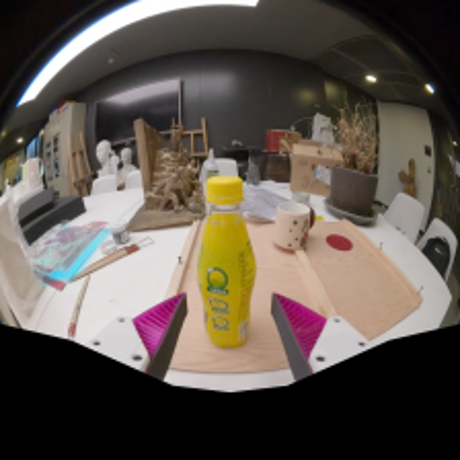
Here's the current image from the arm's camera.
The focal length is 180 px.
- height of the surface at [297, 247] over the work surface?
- 2.1 cm
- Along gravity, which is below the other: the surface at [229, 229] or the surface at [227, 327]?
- the surface at [227, 327]
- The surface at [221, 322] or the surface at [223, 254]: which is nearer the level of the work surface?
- the surface at [221, 322]
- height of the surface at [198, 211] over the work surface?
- 3.2 cm
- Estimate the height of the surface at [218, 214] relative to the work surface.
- 19.8 cm
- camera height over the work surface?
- 25.7 cm
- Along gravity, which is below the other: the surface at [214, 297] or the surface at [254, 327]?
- the surface at [254, 327]
